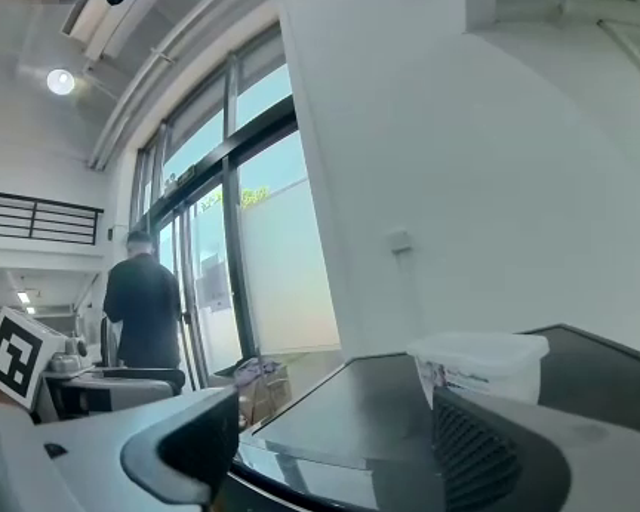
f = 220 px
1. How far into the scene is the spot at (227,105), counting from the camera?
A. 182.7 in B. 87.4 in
B
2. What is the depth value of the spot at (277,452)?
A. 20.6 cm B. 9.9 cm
A
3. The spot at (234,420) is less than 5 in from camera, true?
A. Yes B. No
A
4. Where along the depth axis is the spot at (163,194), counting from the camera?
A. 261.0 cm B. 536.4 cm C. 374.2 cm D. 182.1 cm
A
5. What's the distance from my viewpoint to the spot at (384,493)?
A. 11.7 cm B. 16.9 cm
A
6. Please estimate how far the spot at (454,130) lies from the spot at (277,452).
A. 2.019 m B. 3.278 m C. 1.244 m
C
